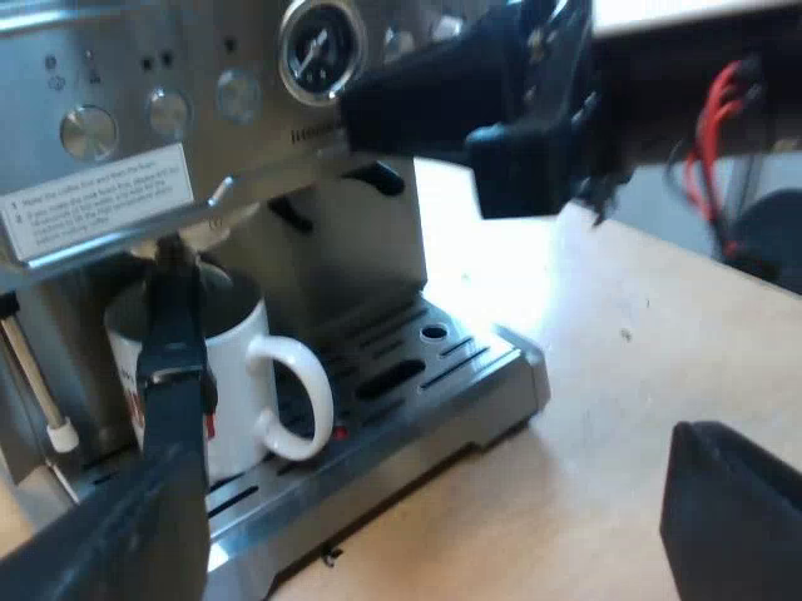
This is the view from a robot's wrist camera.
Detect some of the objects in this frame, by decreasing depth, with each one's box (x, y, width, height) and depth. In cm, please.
1. white mug: [105, 273, 228, 209], 38.3 cm
2. silver espresso machine: [0, 0, 549, 598], 27.2 cm

